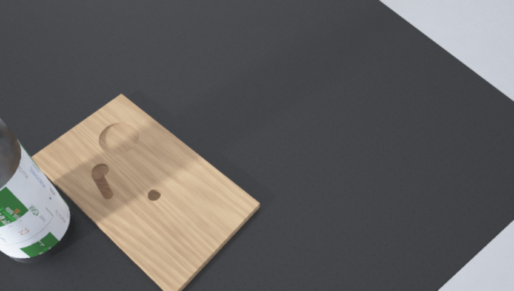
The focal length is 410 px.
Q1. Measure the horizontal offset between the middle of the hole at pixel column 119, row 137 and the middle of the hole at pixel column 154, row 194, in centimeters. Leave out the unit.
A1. 8.4

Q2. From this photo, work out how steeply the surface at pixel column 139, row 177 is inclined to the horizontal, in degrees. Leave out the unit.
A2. 0

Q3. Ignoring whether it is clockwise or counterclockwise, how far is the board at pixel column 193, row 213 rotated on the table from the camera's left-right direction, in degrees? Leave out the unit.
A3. 40

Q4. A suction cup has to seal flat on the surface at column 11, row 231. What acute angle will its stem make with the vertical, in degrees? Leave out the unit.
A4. 90

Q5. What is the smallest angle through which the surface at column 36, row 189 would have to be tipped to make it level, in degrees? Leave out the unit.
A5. 90

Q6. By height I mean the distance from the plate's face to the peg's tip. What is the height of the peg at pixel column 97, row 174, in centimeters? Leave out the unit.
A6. 4.1

